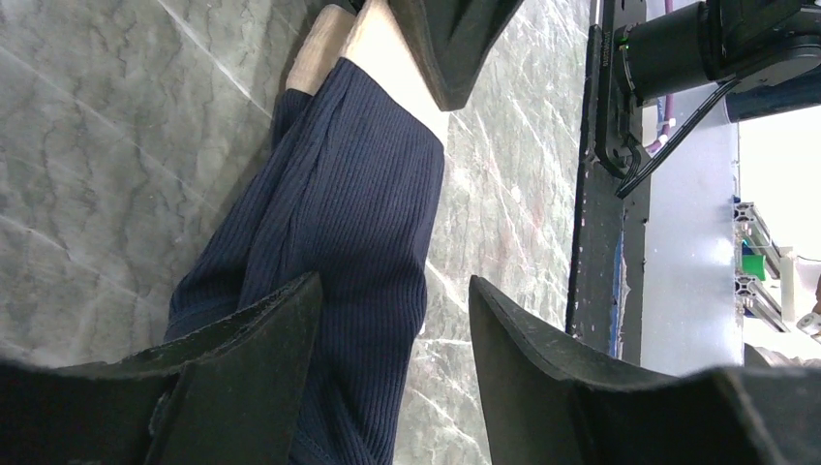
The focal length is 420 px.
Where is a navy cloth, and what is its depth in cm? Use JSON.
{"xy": [332, 215], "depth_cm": 14.1}
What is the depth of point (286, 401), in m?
0.111
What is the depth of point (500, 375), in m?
0.096
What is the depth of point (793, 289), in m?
0.806
